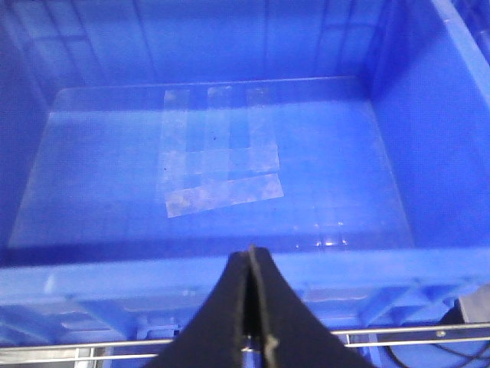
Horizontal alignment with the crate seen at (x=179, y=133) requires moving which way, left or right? left
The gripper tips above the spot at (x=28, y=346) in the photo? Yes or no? yes
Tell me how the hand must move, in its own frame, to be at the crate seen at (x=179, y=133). left by 0.076 metres, down by 0.037 metres, forward by 0.329 metres
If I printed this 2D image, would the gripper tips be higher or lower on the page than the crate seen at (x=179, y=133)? lower
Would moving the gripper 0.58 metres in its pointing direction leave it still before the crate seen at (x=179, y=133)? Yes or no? no
